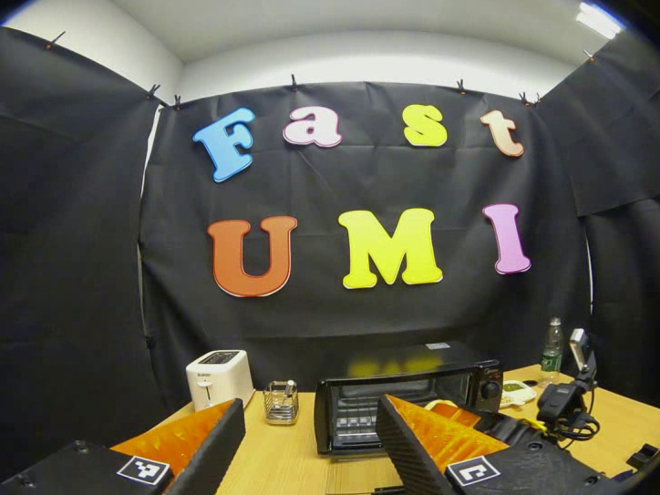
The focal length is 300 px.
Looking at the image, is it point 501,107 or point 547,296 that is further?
point 501,107

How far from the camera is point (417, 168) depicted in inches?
38.66

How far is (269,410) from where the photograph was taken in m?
0.535

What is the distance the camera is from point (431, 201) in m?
0.951

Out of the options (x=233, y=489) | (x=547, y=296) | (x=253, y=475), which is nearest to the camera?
(x=233, y=489)

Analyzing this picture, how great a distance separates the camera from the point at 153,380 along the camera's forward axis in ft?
2.515

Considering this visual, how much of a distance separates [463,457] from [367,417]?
19.49 inches

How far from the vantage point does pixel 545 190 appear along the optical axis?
0.904 meters

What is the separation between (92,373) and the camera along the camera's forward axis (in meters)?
0.548

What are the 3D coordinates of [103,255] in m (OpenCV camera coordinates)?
(-0.687, 0.008, 0.693)

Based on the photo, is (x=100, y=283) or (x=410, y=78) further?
(x=410, y=78)

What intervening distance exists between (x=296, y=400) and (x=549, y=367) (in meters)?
0.640

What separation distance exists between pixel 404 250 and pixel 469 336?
387 millimetres

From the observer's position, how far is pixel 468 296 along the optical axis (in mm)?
859

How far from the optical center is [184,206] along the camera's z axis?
923 mm

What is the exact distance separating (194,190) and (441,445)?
3.515 feet

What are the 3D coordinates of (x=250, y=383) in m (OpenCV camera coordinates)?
(-0.211, 0.407, 0.676)

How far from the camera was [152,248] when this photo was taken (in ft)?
2.852

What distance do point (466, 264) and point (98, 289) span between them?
1156 mm

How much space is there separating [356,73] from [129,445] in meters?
1.529

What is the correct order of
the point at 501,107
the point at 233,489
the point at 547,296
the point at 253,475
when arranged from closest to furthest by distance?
the point at 233,489
the point at 253,475
the point at 547,296
the point at 501,107

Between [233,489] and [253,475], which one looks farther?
[253,475]

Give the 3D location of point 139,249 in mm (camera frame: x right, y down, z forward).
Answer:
(-664, -9, 862)
